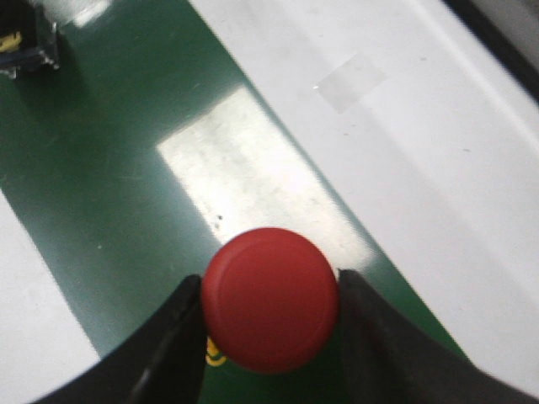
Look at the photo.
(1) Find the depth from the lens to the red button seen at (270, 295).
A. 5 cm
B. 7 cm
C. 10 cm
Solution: C. 10 cm
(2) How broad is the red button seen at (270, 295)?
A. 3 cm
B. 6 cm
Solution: A. 3 cm
